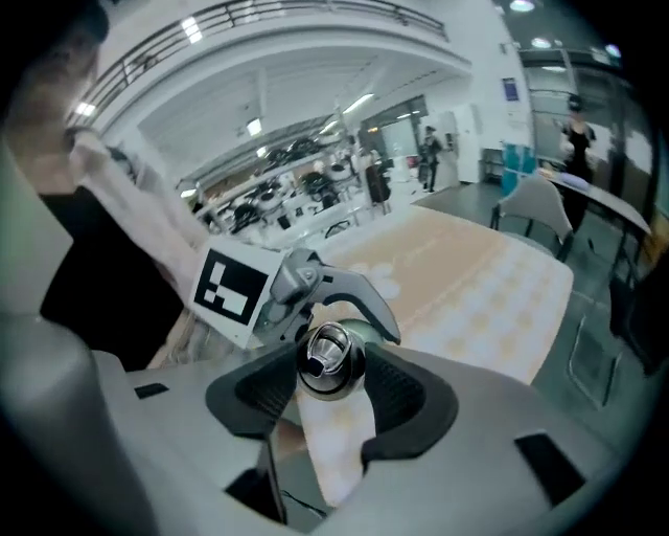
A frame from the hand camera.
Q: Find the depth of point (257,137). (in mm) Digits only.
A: 1338
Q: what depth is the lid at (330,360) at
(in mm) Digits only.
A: 104
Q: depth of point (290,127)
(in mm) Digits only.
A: 1420
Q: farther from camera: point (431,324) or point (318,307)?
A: point (318,307)
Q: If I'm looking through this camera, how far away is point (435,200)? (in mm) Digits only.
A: 2571
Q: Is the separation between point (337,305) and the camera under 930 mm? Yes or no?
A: yes
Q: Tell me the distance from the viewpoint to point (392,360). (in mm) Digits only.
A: 71
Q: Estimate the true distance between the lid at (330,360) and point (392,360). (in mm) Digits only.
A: 50
